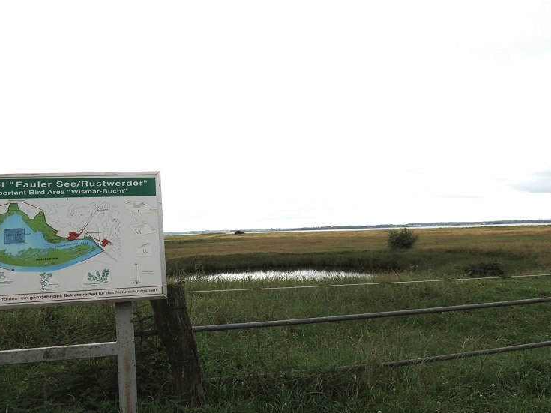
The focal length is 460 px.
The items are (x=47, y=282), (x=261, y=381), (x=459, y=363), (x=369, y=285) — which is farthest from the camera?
(x=369, y=285)

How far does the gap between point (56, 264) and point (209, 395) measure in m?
1.76

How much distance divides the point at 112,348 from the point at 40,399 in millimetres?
732

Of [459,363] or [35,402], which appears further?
[459,363]

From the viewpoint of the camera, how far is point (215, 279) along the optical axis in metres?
18.3

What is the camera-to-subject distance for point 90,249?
3709 mm

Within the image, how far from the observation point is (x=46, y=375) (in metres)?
3.97

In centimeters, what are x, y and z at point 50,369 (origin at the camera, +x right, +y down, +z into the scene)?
(-233, 169, 472)

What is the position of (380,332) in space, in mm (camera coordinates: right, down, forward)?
(1959, 2356, 8677)

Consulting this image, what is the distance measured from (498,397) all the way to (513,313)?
25.1 feet

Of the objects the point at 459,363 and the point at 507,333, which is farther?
the point at 507,333

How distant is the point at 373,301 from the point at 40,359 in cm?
1008

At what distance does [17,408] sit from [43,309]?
4.34 m

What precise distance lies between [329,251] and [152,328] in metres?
43.0

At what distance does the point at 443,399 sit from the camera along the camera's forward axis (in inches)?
170

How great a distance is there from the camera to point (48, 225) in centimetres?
366

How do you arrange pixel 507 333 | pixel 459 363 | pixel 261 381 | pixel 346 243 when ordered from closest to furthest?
pixel 261 381
pixel 459 363
pixel 507 333
pixel 346 243

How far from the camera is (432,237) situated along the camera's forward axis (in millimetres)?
65900

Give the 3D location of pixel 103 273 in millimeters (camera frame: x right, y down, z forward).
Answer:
(-1392, 548, 3706)

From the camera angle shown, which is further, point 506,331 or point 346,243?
point 346,243

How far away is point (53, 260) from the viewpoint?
3613mm

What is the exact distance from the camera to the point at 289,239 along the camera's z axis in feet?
257

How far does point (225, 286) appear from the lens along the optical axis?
1426 centimetres
